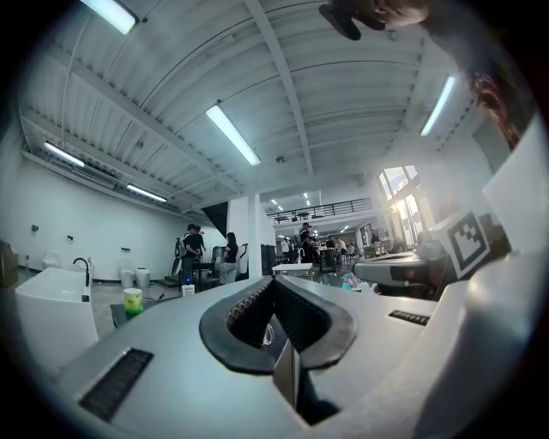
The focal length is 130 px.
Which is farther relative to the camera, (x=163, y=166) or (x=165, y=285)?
(x=165, y=285)

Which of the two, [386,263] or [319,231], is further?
[319,231]

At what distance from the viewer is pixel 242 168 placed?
103.84 inches

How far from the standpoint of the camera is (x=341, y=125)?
5.513 ft

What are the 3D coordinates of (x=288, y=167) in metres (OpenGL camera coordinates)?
(0.361, 1.073, -2.760)

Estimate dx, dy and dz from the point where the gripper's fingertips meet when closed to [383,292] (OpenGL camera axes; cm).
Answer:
(15.1, -5.8, -2.6)

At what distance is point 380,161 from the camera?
7.547 ft

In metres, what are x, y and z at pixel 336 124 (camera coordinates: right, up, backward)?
(1.018, 1.445, -1.675)

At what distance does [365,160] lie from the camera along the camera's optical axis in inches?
95.31

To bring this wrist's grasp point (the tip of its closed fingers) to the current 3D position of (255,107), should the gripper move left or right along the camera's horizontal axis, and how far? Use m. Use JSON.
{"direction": "left", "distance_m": 0.236}

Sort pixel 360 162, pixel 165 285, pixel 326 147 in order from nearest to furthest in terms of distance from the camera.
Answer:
pixel 326 147
pixel 360 162
pixel 165 285

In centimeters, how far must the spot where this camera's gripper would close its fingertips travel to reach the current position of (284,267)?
246.5

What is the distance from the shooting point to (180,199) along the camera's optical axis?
3455mm

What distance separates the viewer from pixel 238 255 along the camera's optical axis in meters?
3.439

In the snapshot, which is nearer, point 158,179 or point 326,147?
point 326,147

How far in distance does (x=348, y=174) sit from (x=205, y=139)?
2905mm

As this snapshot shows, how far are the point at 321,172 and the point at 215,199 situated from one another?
114.59 inches

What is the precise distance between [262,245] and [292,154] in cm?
235.9

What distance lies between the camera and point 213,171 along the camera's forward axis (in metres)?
2.449

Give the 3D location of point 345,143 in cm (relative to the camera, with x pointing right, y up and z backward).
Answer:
(136.4, 135.4, -205.0)

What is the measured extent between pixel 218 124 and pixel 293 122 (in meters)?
1.078

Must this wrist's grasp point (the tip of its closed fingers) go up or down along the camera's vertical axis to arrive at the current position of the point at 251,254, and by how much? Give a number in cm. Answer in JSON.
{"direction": "down", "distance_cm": 80.2}

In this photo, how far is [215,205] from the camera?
4.006m

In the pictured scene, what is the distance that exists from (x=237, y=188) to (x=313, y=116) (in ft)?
7.677

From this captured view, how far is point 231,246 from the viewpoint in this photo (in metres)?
2.808

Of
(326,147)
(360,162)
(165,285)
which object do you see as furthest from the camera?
(165,285)

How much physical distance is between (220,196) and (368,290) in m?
3.709
